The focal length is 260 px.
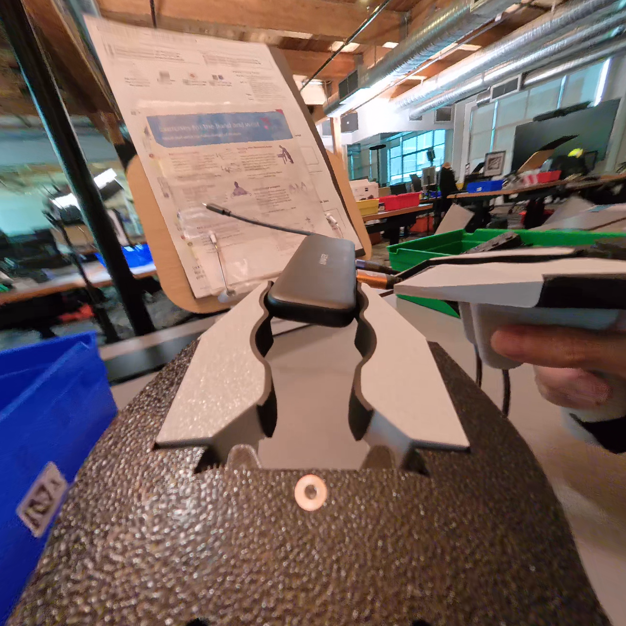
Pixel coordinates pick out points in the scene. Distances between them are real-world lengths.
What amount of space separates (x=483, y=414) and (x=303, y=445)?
201 mm

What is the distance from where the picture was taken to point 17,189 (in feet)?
15.10

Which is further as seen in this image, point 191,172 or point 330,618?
point 191,172

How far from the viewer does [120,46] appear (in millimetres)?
384

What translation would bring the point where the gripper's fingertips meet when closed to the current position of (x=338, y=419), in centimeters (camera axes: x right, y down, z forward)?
(2.5, 12.0, 10.8)

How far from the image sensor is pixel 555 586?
0.138 ft

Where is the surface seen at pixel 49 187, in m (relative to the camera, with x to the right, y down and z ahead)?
(-4.640, -2.201, 4.622)

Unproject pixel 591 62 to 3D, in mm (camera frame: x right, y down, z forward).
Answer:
(4984, -4488, 4698)

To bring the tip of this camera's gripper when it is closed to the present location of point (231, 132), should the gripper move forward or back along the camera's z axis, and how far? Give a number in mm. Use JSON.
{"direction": "forward", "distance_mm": 257}

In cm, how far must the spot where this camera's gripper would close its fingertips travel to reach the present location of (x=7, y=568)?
25.0

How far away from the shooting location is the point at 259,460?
0.23 metres

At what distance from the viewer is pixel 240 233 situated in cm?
38.4

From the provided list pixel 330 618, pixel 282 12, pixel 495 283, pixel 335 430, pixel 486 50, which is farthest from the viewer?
pixel 486 50

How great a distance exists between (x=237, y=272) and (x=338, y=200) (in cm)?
22.7

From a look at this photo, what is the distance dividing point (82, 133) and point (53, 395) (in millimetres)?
7033

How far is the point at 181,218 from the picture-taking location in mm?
359

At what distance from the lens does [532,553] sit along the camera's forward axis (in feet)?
0.15

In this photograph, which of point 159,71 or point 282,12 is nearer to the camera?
point 159,71

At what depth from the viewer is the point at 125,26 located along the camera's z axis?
39.6 centimetres

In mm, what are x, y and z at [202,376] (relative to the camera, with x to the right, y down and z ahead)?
(-33, 19, 79)

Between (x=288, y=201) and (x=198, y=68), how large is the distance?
0.845ft

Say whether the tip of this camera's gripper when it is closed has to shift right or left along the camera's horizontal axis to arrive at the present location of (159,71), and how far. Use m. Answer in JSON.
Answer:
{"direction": "left", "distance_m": 0.231}

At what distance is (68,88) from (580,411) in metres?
6.02

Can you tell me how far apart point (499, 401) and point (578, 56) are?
7.89 metres

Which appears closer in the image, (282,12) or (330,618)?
(330,618)

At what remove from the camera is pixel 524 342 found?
0.415ft

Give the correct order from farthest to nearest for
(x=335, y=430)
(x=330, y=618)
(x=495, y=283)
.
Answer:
(x=335, y=430)
(x=495, y=283)
(x=330, y=618)
